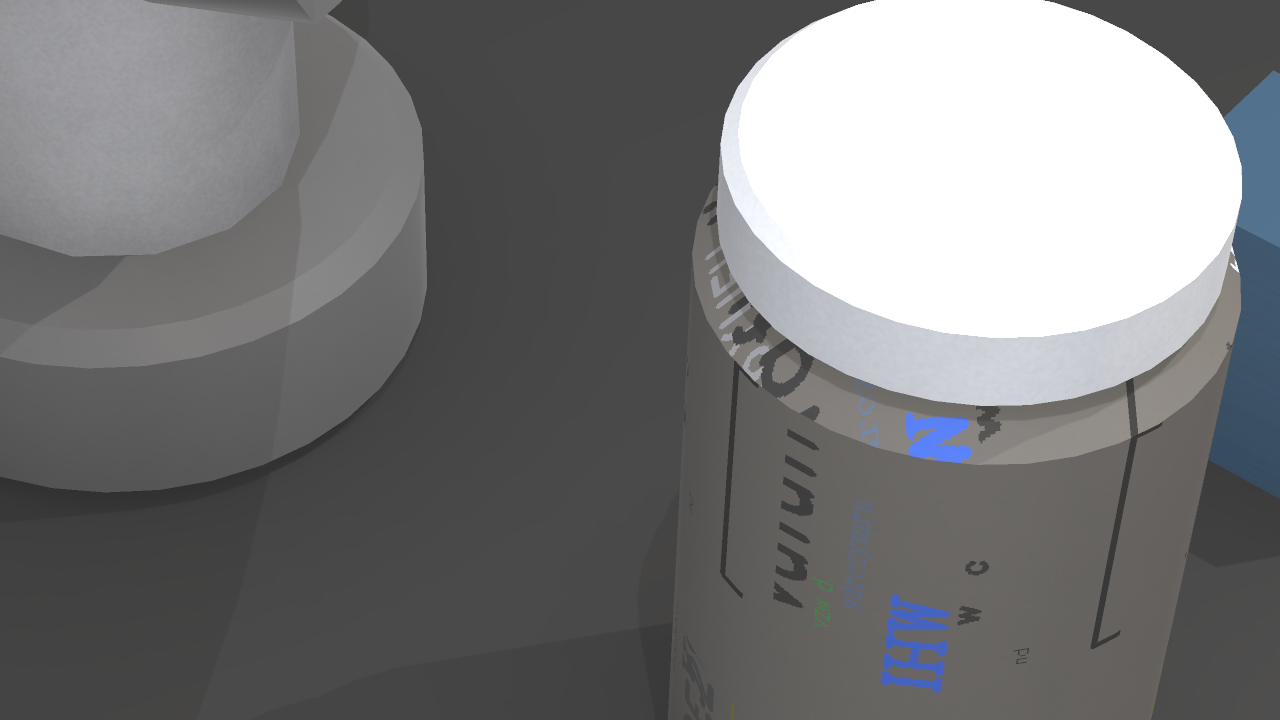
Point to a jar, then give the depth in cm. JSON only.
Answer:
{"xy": [950, 370], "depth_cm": 36.9}

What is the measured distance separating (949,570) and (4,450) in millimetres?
172

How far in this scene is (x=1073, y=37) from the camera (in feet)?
1.312

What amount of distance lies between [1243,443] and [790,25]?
129mm

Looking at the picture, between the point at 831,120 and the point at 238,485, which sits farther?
the point at 238,485

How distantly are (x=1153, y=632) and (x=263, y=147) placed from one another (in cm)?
16.0

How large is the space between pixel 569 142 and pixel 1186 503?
0.190 metres

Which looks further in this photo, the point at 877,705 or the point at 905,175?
the point at 877,705

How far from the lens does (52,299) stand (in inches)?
19.05

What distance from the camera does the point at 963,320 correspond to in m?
0.365

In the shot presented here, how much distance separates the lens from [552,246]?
1.793 feet

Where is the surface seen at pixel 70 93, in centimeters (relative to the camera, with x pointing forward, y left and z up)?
(46.8, 8.2, 3.9)

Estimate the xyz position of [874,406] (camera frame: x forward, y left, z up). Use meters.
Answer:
(0.377, -0.027, -0.005)

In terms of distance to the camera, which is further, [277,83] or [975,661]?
[277,83]

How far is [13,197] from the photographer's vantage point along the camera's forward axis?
48.7 cm

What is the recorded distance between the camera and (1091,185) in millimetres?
380

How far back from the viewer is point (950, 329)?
0.365m

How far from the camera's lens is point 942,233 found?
1.226 ft
